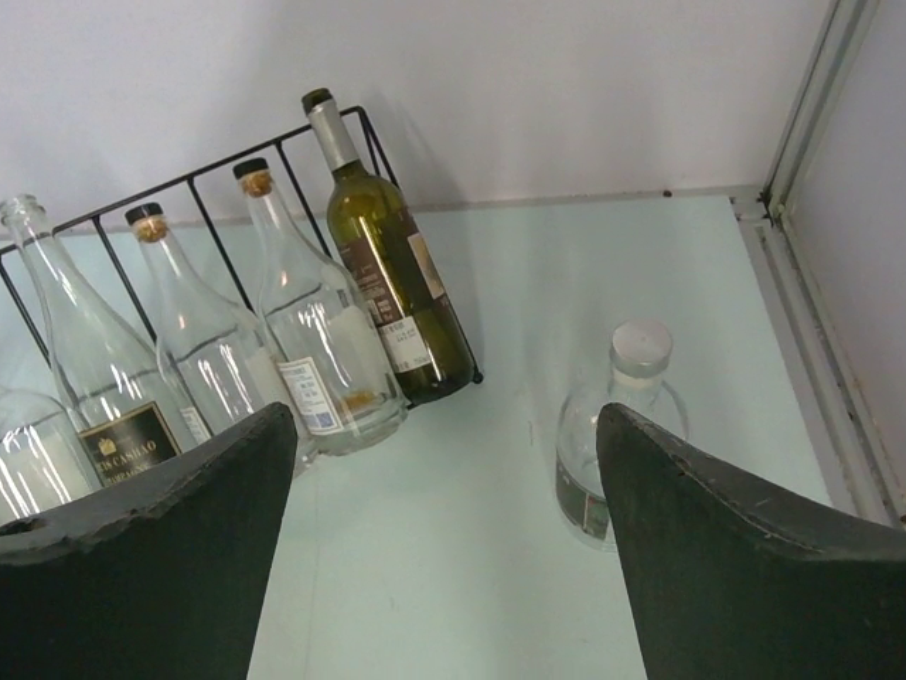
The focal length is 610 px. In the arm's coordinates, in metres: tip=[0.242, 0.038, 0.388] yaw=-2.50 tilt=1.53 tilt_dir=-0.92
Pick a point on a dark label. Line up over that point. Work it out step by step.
Dark label: pixel (129, 442)
Where the gripper would land: (517, 670)
Offset right in the image: about -0.294 m
Offset up in the image: about 0.150 m
Image right, in the arm's axes = (cos(yaw), sin(yaw)) = (cos(-2.50), sin(-2.50)) = (-0.801, -0.598)
Image up, in the arm's axes = (-sin(yaw), cos(yaw)) = (0.598, -0.801)
Move = offset right * image right + offset up * image up = -0.294 * (-0.801, -0.598) + 0.150 * (0.598, -0.801) = (0.325, 0.056) m
Goal = tip + move = (0.242, 0.038) + (0.325, 0.056) = (0.567, 0.094) m
Distance to move = sqrt(0.325^2 + 0.056^2) = 0.330 m
Lined up before moving (within 0.02 m)? 0.330 >= 0.02, so no
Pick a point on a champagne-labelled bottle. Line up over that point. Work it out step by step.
Champagne-labelled bottle: pixel (337, 374)
Where the gripper would land: (517, 670)
Offset right in the image: about -0.130 m
Offset up in the image: about 0.204 m
Image right, in the arm's axes = (cos(yaw), sin(yaw)) = (cos(-2.50), sin(-2.50)) = (-0.801, -0.598)
Image up, in the arm's axes = (-sin(yaw), cos(yaw)) = (0.598, -0.801)
Move = offset right * image right + offset up * image up = -0.130 * (-0.801, -0.598) + 0.204 * (0.598, -0.801) = (0.226, -0.086) m
Goal = tip + move = (0.242, 0.038) + (0.226, -0.086) = (0.468, -0.048) m
Distance to move = sqrt(0.226^2 + (-0.086)^2) = 0.242 m
Lined up before moving (within 0.02 m)? 0.242 >= 0.02, so no
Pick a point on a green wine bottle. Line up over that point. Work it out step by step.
Green wine bottle: pixel (375, 234)
Where the gripper would land: (517, 670)
Offset right in the image: about -0.094 m
Offset up in the image: about 0.316 m
Image right, in the arm's axes = (cos(yaw), sin(yaw)) = (cos(-2.50), sin(-2.50)) = (-0.801, -0.598)
Image up, in the arm's axes = (-sin(yaw), cos(yaw)) = (0.598, -0.801)
Move = offset right * image right + offset up * image up = -0.094 * (-0.801, -0.598) + 0.316 * (0.598, -0.801) = (0.264, -0.197) m
Goal = tip + move = (0.242, 0.038) + (0.264, -0.197) = (0.506, -0.159) m
Distance to move = sqrt(0.264^2 + (-0.197)^2) = 0.329 m
Lined up before moving (within 0.02 m)? 0.329 >= 0.02, so no
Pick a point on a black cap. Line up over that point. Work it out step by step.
Black cap: pixel (146, 211)
Where the gripper would land: (517, 670)
Offset right in the image: about -0.266 m
Offset up in the image: about 0.299 m
Image right, in the arm's axes = (cos(yaw), sin(yaw)) = (cos(-2.50), sin(-2.50)) = (-0.801, -0.598)
Image up, in the arm's axes = (-sin(yaw), cos(yaw)) = (0.598, -0.801)
Move = offset right * image right + offset up * image up = -0.266 * (-0.801, -0.598) + 0.299 * (0.598, -0.801) = (0.392, -0.080) m
Goal = tip + move = (0.242, 0.038) + (0.392, -0.080) = (0.634, -0.042) m
Distance to move = sqrt(0.392^2 + (-0.080)^2) = 0.400 m
Lined up before moving (within 0.02 m)? 0.400 >= 0.02, so no
